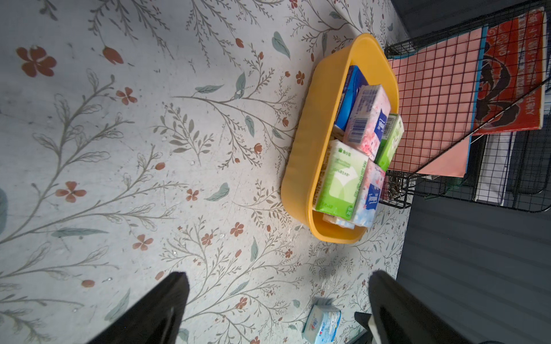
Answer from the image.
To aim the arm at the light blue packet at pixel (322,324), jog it 7.9 cm right and 27.1 cm down.
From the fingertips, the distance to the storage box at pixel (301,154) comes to 15.8 cm.
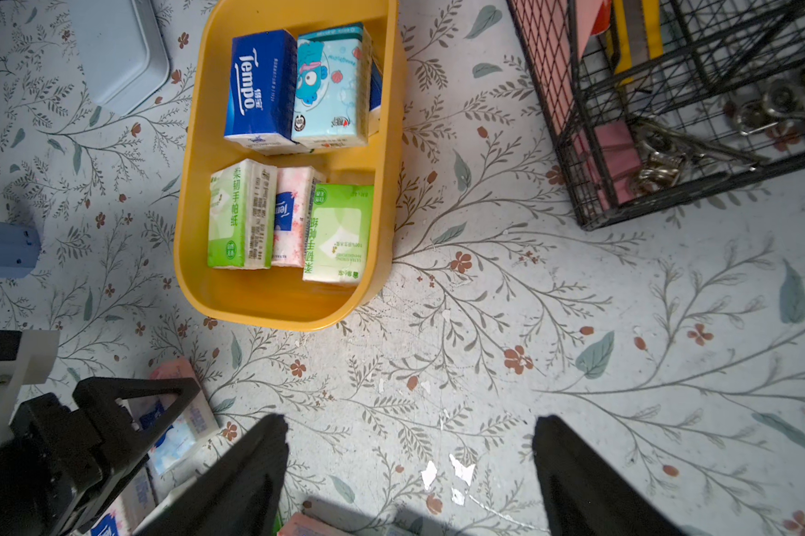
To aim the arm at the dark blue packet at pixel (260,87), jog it 11.6 cm left and 8.9 cm up.
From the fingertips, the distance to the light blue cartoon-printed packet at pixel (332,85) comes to 20.9 cm.
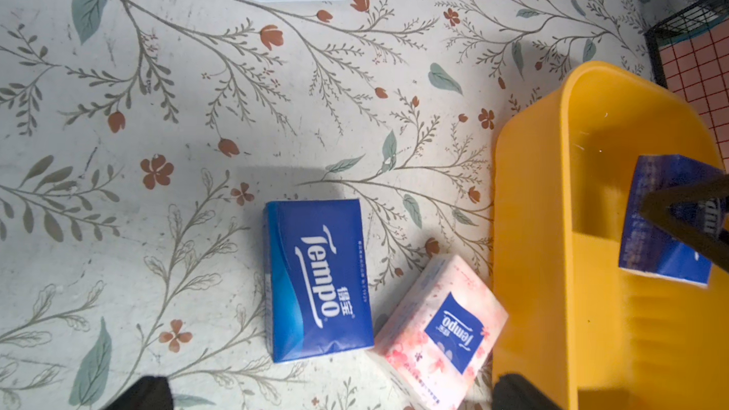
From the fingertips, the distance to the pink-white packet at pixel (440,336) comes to 11.5 cm.
